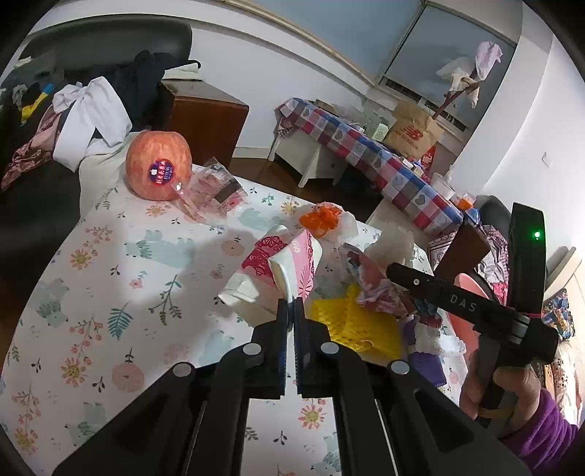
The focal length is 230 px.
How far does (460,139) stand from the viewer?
47.09 inches

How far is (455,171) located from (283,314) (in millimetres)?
1709

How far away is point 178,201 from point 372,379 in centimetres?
24.4

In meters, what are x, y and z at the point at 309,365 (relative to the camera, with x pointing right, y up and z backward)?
(0.007, -0.042, -0.073)

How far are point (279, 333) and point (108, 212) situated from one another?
0.682 feet

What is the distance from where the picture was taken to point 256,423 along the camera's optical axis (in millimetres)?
116

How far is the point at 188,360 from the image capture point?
12.9cm

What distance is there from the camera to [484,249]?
0.745 meters

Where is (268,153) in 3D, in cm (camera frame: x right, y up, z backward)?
(-16.6, 71.6, -159.8)

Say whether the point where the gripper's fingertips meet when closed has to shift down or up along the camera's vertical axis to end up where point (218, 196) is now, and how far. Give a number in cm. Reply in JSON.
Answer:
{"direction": "up", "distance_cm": 8.3}

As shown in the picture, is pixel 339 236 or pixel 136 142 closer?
pixel 136 142

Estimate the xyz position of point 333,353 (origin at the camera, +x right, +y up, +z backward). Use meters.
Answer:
(0.015, -0.038, -0.074)

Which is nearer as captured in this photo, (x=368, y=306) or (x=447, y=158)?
(x=368, y=306)

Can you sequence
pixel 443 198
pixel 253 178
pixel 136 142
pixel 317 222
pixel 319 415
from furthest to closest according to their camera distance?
pixel 253 178 → pixel 443 198 → pixel 317 222 → pixel 136 142 → pixel 319 415

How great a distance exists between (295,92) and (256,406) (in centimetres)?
165.0

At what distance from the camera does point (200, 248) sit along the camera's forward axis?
200mm

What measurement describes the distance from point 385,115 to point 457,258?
3.346 feet

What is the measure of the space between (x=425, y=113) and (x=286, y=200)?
4.613 feet

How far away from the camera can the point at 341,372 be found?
64 millimetres

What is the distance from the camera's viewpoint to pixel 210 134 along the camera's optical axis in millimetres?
424

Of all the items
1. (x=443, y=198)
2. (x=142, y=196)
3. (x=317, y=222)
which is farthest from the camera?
(x=443, y=198)

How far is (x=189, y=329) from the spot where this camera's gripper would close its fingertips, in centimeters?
7.9

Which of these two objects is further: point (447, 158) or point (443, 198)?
point (447, 158)

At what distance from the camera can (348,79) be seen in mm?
1362

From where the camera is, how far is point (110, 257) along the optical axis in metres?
0.147

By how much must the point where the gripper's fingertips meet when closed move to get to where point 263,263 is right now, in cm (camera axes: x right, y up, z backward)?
(-1.7, 2.6, -0.7)

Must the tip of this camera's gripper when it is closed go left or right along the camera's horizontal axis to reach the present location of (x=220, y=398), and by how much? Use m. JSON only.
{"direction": "left", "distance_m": 0.020}
